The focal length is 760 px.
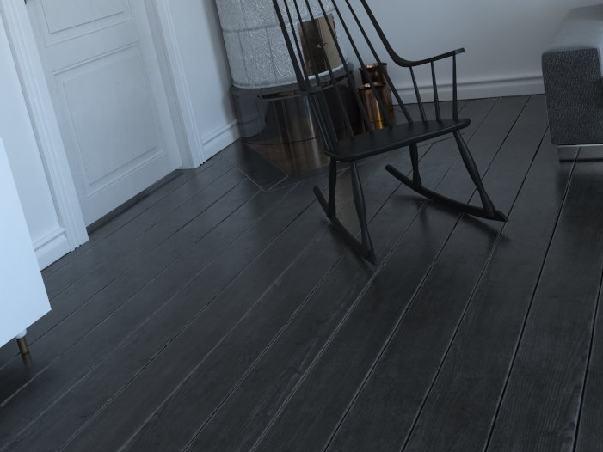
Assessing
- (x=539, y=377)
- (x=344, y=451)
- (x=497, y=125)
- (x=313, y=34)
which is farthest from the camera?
(x=313, y=34)

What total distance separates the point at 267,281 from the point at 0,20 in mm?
1548

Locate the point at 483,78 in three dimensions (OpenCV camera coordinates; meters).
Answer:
(1.05, -0.86, 4.41)

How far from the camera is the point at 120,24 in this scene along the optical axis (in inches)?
147

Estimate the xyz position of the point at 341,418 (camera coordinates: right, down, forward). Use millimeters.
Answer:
(96, 465, 1968)

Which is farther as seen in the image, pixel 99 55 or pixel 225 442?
pixel 99 55

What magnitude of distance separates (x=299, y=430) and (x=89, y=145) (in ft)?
6.85

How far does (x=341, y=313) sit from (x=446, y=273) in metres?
0.38

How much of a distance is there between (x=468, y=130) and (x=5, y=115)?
2.27 meters

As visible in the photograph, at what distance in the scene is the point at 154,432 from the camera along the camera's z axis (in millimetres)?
2044

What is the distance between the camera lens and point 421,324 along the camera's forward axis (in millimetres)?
2301

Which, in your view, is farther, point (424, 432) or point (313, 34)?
point (313, 34)

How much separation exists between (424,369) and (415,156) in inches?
47.3

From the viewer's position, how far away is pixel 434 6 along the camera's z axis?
435 cm

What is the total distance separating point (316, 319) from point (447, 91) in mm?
2495

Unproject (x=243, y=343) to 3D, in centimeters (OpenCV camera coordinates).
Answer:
(-18, 35, 238)

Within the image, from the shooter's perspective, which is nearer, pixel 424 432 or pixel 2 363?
pixel 424 432

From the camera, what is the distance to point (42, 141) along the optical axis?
10.4 feet

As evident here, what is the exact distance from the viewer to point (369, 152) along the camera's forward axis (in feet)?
8.58

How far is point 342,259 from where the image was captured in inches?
110

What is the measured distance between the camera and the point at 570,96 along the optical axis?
3.14 m

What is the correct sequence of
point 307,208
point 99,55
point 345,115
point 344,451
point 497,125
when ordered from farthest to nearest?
point 497,125 → point 99,55 → point 307,208 → point 345,115 → point 344,451

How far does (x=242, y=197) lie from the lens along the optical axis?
11.9 feet
